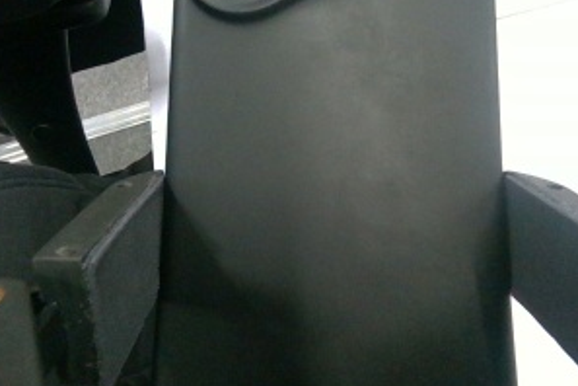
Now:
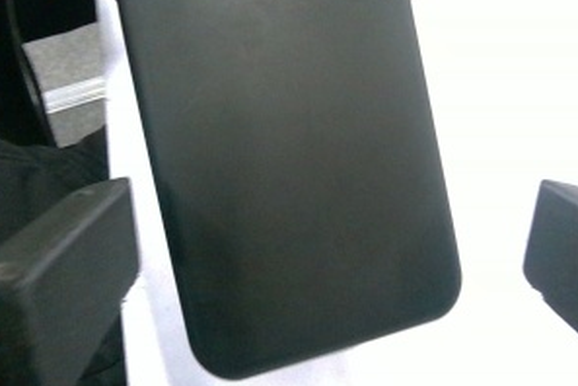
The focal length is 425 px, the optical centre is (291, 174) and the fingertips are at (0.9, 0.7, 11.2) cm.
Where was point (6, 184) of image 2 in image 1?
[63, 210]
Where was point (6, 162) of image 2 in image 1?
[62, 190]
